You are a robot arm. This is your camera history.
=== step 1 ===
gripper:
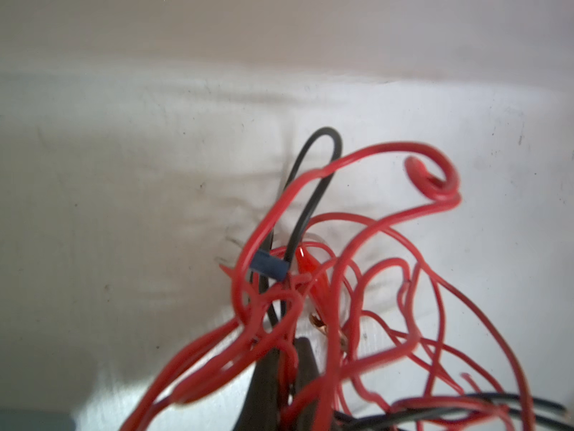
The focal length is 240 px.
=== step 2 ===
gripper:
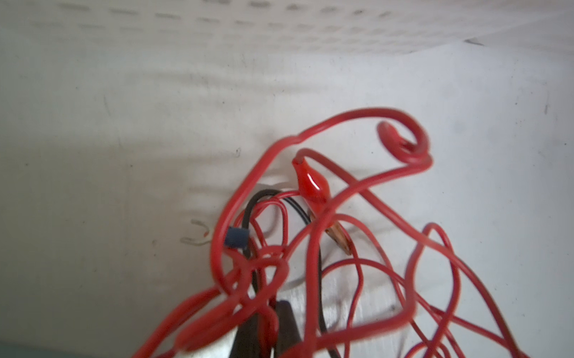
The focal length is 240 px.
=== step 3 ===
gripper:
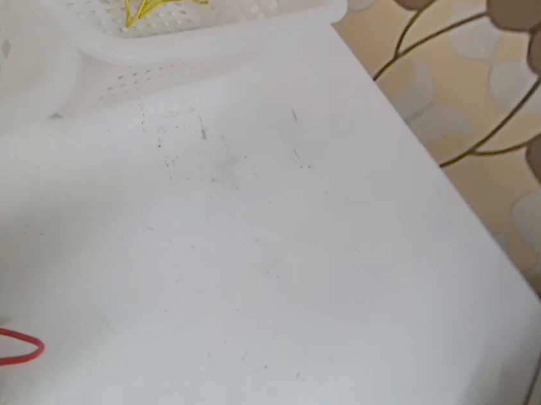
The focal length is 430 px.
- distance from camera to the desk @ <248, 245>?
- about 33.1 cm
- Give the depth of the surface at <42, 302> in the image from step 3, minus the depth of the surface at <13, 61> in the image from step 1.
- 13.4 cm
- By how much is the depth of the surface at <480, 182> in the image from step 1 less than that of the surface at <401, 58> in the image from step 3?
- 40.7 cm
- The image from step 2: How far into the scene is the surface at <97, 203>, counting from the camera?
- about 9.1 cm
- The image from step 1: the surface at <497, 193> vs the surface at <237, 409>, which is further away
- the surface at <497, 193>
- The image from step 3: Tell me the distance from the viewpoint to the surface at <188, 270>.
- about 28.8 cm
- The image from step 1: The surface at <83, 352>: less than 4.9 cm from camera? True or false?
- false
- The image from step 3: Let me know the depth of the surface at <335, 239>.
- about 39.5 cm
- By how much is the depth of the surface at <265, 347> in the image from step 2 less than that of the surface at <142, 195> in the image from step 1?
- 2.9 cm
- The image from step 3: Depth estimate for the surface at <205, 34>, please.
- about 22.5 cm
